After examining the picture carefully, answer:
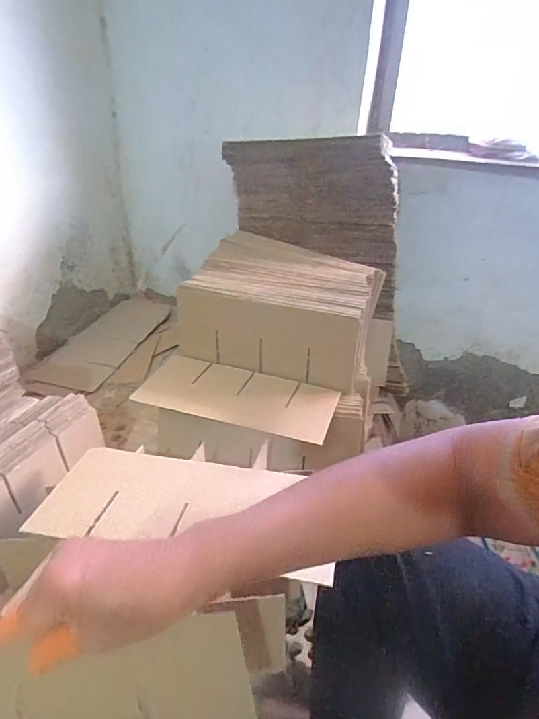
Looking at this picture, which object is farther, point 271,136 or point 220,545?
point 271,136

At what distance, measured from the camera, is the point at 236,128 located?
114.7 centimetres

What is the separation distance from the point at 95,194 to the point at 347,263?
2.150 ft

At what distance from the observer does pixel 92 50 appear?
0.93 meters

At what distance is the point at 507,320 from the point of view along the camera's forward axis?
953mm

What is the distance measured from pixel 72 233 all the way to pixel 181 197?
10.95 inches

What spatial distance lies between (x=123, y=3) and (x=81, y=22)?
0.14 m

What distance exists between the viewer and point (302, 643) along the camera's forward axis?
0.71m

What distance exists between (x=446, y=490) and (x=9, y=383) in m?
0.61

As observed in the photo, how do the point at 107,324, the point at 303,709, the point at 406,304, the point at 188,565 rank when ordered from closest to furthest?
1. the point at 188,565
2. the point at 303,709
3. the point at 406,304
4. the point at 107,324

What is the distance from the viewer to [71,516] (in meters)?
0.46

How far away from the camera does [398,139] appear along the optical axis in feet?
2.99

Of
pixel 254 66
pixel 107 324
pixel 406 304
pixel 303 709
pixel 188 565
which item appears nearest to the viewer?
pixel 188 565

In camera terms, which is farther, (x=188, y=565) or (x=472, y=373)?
(x=472, y=373)

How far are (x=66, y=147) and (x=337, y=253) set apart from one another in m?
0.64

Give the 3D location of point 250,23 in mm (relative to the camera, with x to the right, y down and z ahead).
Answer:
(-32, -557, 720)

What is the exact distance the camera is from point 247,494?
48.9cm

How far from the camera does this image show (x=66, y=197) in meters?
0.99

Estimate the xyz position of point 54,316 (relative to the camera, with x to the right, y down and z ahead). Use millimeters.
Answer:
(-509, -102, 1028)

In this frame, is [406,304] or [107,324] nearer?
[406,304]

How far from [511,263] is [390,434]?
1.469 feet

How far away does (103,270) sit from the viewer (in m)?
1.14

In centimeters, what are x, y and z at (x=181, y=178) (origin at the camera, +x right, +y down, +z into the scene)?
(-21.8, -45.0, 108.1)
